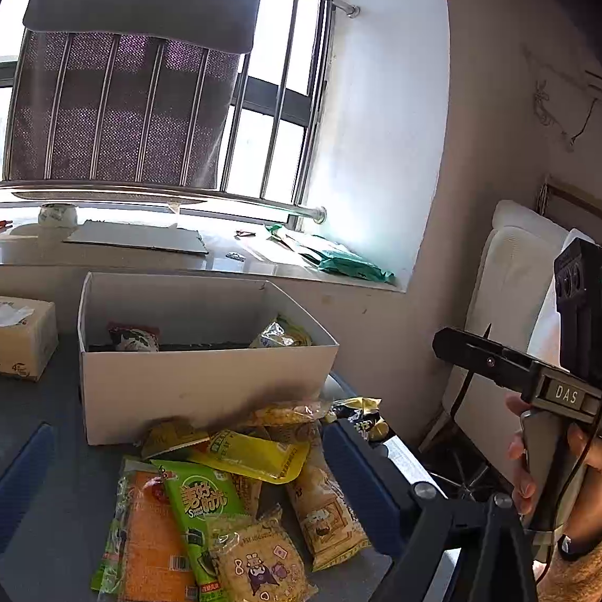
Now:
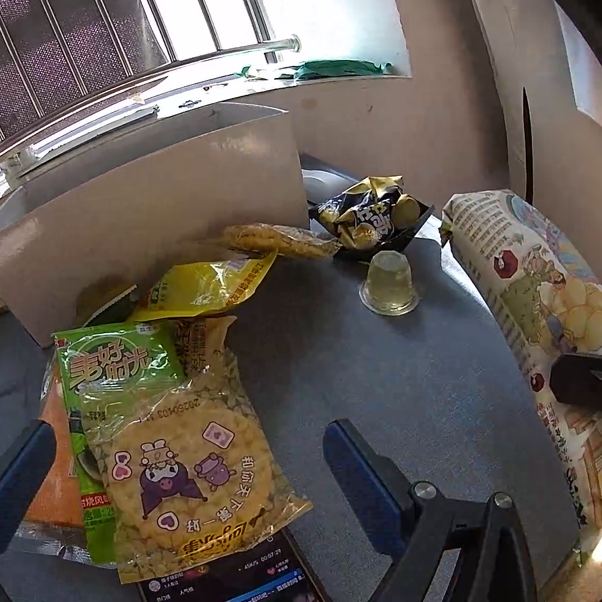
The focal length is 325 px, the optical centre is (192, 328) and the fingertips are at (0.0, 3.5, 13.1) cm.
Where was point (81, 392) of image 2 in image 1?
[191, 516]
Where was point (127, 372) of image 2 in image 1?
[214, 505]
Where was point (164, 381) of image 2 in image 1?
[240, 517]
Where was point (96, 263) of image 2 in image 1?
[177, 406]
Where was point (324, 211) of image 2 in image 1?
[327, 414]
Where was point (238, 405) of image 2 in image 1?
[286, 537]
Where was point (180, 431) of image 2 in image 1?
[262, 548]
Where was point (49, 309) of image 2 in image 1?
[121, 424]
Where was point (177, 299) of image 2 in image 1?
[238, 460]
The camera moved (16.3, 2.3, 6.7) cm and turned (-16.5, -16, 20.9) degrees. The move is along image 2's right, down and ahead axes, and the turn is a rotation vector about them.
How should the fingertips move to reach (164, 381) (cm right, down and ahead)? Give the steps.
Same point in image 1: (240, 517)
Lens distortion: too large to triangulate
Depth ≈ 17.2 cm
Right of the camera = (x − centre x) × depth / focal length = (164 − 192) × 17.2 / 325 = -1.5 cm
Down from the camera = (y − centre y) × depth / focal length = (381 − 328) × 17.2 / 325 = 2.8 cm
Offset = (right, down, depth) − fingertips = (-1.5, 2.8, 17.2) − (0.0, 3.5, 13.1) = (-1.5, -0.7, 4.1) cm
Is that point where the fingertips would close? no
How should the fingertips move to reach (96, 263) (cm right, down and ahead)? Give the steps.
Same point in image 1: (177, 406)
Lens distortion: small
With the camera's turn undone = (177, 406) rotated by (16.5, 16, -20.9) degrees = (279, 297)
Disparity in x = 279 − 96 = 183 px
Pixels from centre = 279 − 192 = 87 px
Depth = (focal length × move right − pixels from centre × move ahead) / disparity = (325 × 16.3 − 87 × 6.7) / 183 = (5297.5 − 582.9) / 183 = 4714.6 / 183 = 25.8 cm
Right of the camera ≈ -8.0 cm
Down from the camera ≈ -5.3 cm
Offset = (right, down, depth) − fingertips = (-8.0, -5.3, 25.8) − (0.0, 3.5, 13.1) = (-8.0, -8.8, 12.7) cm
Is that point where the fingertips would close? no
